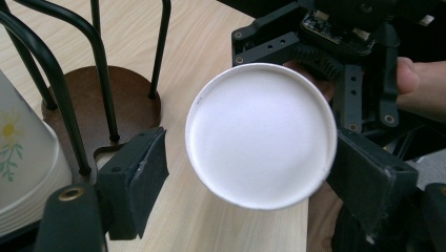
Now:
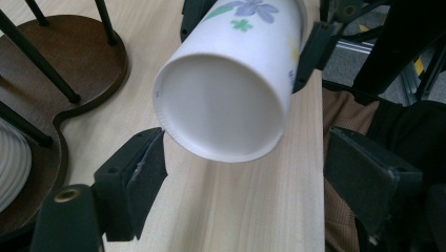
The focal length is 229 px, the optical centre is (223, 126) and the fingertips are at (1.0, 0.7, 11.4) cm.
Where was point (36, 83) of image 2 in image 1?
[85, 118]
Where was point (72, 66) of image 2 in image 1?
[116, 110]
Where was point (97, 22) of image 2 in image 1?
[141, 77]
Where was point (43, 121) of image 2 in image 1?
[86, 152]
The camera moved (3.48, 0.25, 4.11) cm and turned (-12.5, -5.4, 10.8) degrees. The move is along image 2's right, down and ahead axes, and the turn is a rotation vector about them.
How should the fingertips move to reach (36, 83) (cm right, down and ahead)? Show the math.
Match in image 1: (85, 118)
Lens distortion: small
Corrected for the turn = (85, 118) rotated by (12.5, 5.4, -10.8) degrees = (107, 92)
Disparity in x = 107 - 36 = 71 px
Pixels from centre = 107 - 223 = -116 px
Depth = (focal length * move right - pixels from centre * move ahead) / disparity = (229 * 3.48 - (-116) * 4.11) / 71 = (796.92 - (-476.76)) / 71 = 1273.68 / 71 = 17.9 cm
Right of the camera: about -14.8 cm
Down from the camera: about -3.4 cm
From the fingertips = (right, down, depth) - fingertips = (-14.8, -3.4, 17.9) - (1.0, 0.7, 11.4) = (-15.8, -4.1, 6.5) cm
Is that point where the fingertips would close? no
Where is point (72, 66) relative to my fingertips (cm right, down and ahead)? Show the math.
Match in image 1: (116, 110)
Lens distortion: small
Corrected for the turn = (116, 110) rotated by (12.5, 5.4, -10.8) degrees = (133, 79)
Disparity in x = 133 - 72 = 61 px
Pixels from centre = 133 - 223 = -90 px
Depth = (focal length * move right - pixels from centre * move ahead) / disparity = (229 * 3.48 - (-90) * 4.11) / 61 = (796.92 - (-369.9)) / 61 = 1166.82 / 61 = 19.1 cm
Right of the camera: about -12.7 cm
Down from the camera: about -5.1 cm
From the fingertips = (right, down, depth) - fingertips = (-12.7, -5.1, 19.1) - (1.0, 0.7, 11.4) = (-13.7, -5.8, 7.7) cm
Is that point where the fingertips would close? no
